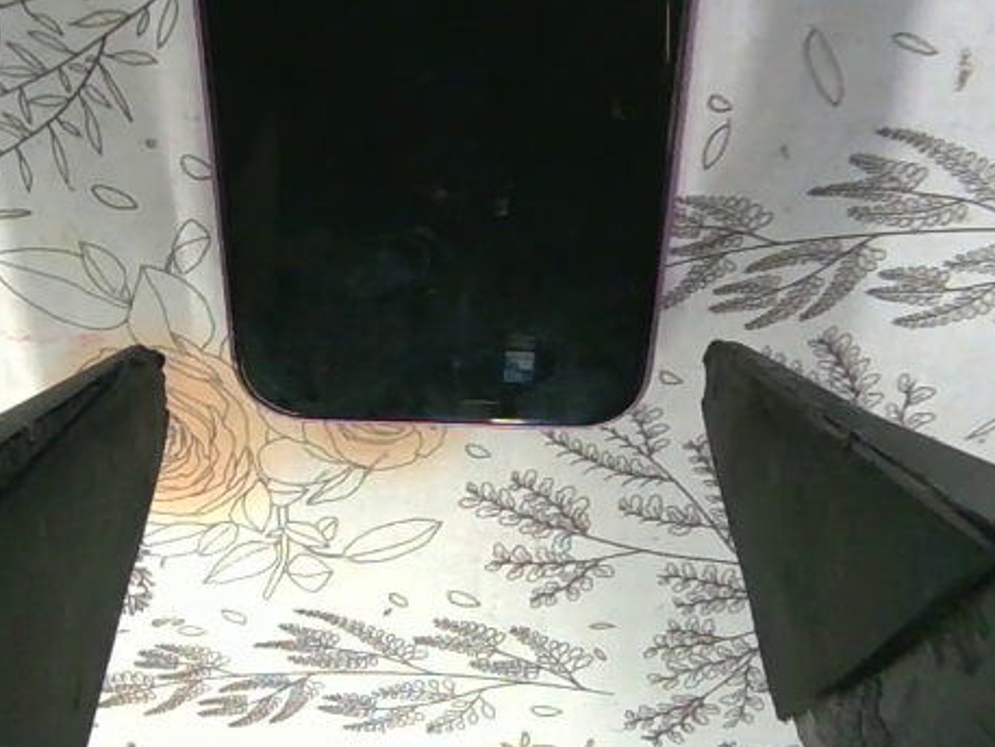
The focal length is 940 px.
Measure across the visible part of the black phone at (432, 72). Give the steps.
True size ≈ 6.9 cm
Edges: (207, 72), (681, 72)
Size in pixels = 681 - 207 = 474 px
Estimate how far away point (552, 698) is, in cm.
20.1
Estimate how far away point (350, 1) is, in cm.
13.3
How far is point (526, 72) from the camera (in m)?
0.136
